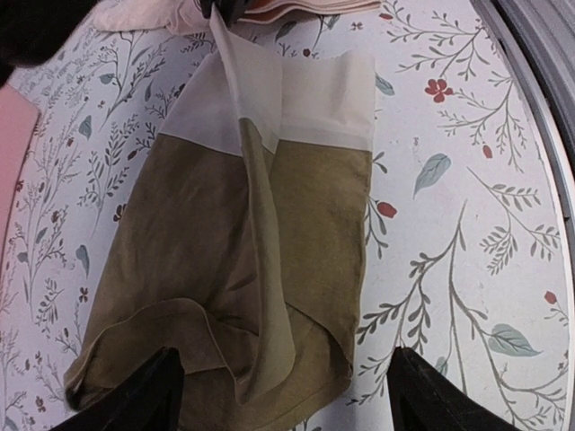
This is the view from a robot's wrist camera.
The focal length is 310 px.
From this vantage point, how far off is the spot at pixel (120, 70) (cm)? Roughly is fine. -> 26
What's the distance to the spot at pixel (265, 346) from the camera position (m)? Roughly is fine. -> 0.12
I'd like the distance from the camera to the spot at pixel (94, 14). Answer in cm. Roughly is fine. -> 35
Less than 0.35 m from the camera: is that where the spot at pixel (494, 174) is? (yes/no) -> yes
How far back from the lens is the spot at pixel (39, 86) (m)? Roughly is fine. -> 0.33
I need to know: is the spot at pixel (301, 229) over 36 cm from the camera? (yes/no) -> no
